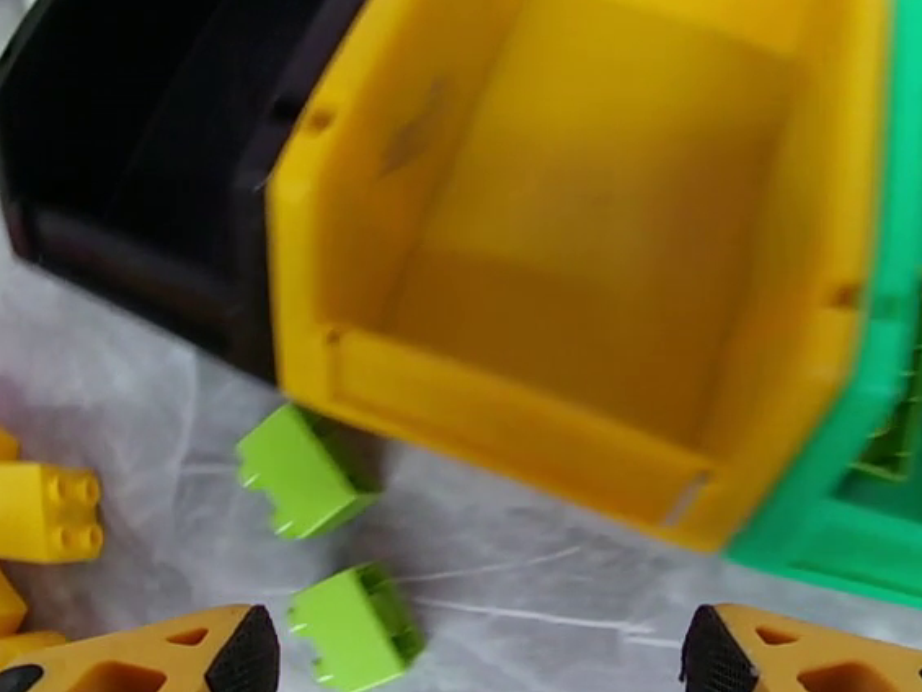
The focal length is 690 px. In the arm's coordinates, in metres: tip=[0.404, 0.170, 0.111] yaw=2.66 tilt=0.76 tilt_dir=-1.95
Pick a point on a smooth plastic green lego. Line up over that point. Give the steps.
Smooth plastic green lego: pixel (359, 625)
Where the gripper would land: (520, 569)
Offset right in the picture ≈ -0.040 m
Offset up in the picture ≈ -0.013 m
Picture right, in the arm's axes = (cos(yaw), sin(yaw)) = (cos(2.66), sin(2.66)) = (-0.886, 0.463)
Picture up, in the arm's axes = (-sin(yaw), cos(yaw)) = (-0.463, -0.886)
Move = offset right × picture right + offset up × picture up = -0.040 × (-0.886, 0.463) + (-0.013) × (-0.463, -0.886) = (0.041, -0.007) m
Goal = tip + move = (0.404, 0.170) + (0.041, -0.007) = (0.445, 0.163) m
Length of the move = √(0.041² + (-0.007)²) = 0.042 m
Lined up already (within 0.02 m)? 0.042 ≥ 0.02, so no
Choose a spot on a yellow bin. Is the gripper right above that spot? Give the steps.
Yellow bin: pixel (571, 198)
Where the gripper would land: (520, 569)
Offset right in the picture ≈ 0.019 m
Offset up in the picture ≈ 0.110 m
Picture right, in the arm's axes = (cos(yaw), sin(yaw)) = (cos(2.66), sin(2.66)) = (-0.886, 0.463)
Picture up, in the arm's axes = (-sin(yaw), cos(yaw)) = (-0.463, -0.886)
Move = offset right × picture right + offset up × picture up = 0.019 × (-0.886, 0.463) + 0.110 × (-0.463, -0.886) = (-0.068, -0.089) m
Goal = tip + move = (0.404, 0.170) + (-0.068, -0.089) = (0.336, 0.081) m
Length of the move = √((-0.068)² + (-0.089)²) = 0.112 m
Lined up (within 0.02 m)? 0.112 ≥ 0.02, so no
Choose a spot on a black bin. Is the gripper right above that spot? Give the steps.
Black bin: pixel (146, 95)
Where the gripper would land: (520, 569)
Offset right in the picture ≈ -0.133 m
Offset up in the picture ≈ 0.161 m
Picture right, in the arm's axes = (cos(yaw), sin(yaw)) = (cos(2.66), sin(2.66)) = (-0.886, 0.463)
Picture up, in the arm's axes = (-sin(yaw), cos(yaw)) = (-0.463, -0.886)
Move = offset right × picture right + offset up × picture up = -0.133 × (-0.886, 0.463) + 0.161 × (-0.463, -0.886) = (0.043, -0.204) m
Goal = tip + move = (0.404, 0.170) + (0.043, -0.204) = (0.447, -0.034) m
Length of the move = √(0.043² + (-0.204)²) = 0.208 m
Lined up (within 0.02 m)? 0.208 ≥ 0.02, so no
